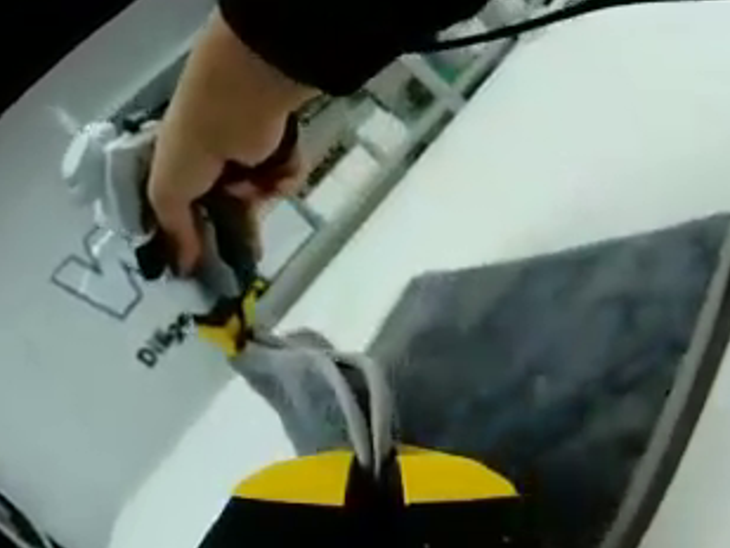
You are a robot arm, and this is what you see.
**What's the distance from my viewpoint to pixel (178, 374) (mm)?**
About 2515 mm.

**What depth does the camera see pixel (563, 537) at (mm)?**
Roughly 159 mm from the viewpoint.

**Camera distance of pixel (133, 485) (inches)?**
The camera is 89.5 in from pixel (133, 485).

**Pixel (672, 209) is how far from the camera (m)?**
Pixel (672, 209) sits about 0.254 m away.

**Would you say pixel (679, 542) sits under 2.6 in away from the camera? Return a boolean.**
false

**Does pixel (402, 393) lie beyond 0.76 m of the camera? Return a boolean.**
false

